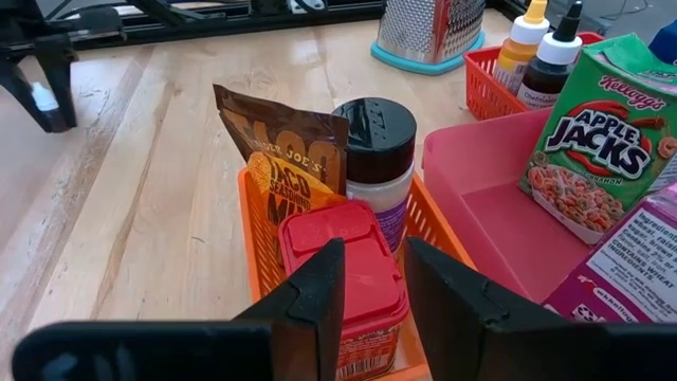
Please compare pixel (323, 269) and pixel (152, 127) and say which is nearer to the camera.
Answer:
Should be pixel (323, 269).
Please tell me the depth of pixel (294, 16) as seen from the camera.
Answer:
About 52.0cm from the camera.
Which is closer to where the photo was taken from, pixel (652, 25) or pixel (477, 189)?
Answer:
Pixel (477, 189) is closer to the camera.
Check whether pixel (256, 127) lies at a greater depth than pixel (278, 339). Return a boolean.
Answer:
True
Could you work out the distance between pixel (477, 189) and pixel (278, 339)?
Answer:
The distance is about 27.5cm.
